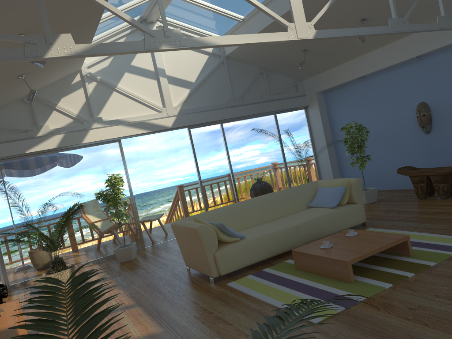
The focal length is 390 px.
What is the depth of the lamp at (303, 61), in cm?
721.8
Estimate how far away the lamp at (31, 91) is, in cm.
514.3
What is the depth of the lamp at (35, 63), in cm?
391.0
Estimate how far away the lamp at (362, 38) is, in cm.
597.8
